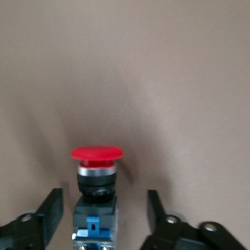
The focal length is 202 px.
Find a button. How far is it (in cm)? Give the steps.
Location: (97, 154)
Edge pixels: (71, 156), (122, 156)
Size in the image = 122 - 71 = 51 px
Real size ≈ 3.6 cm
Distance = focal length * real size / size in the image = 202 * 3.6 / 51 = 14.3 cm
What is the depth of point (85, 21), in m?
0.176
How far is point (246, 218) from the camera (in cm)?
16.5
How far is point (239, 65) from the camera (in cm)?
17.0
